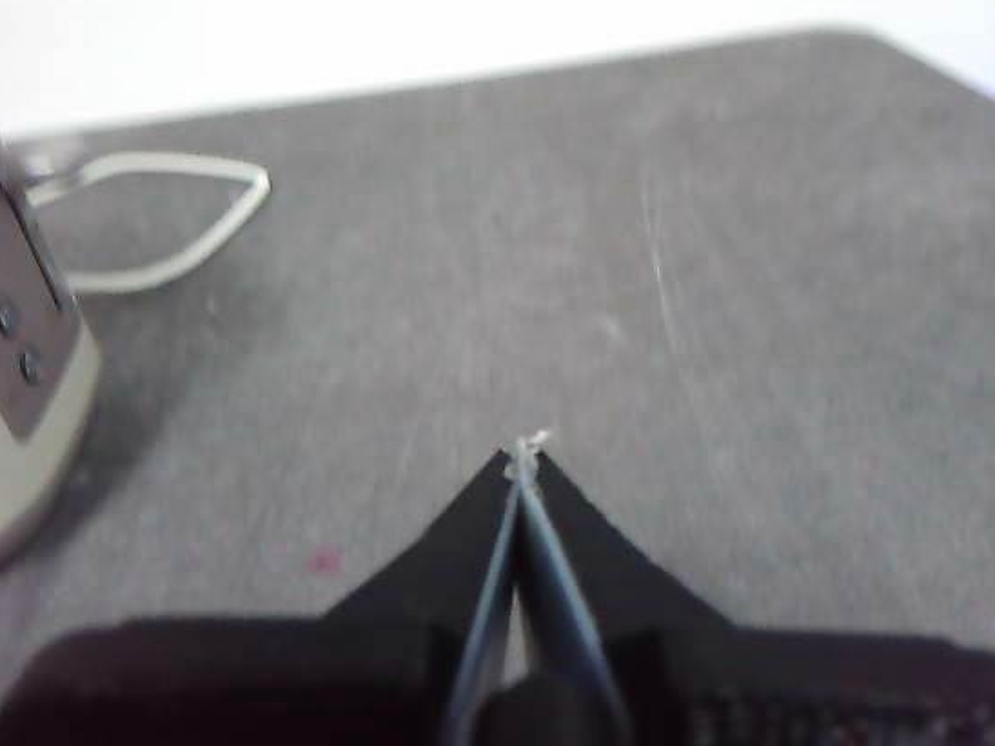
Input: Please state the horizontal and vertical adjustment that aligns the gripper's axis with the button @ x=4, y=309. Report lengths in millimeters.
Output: 187 millimeters to the left, then 33 millimeters down.
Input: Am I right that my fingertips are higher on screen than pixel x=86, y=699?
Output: Yes.
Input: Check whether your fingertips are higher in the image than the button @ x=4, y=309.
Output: No.
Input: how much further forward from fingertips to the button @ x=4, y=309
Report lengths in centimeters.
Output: 15.6 centimeters.
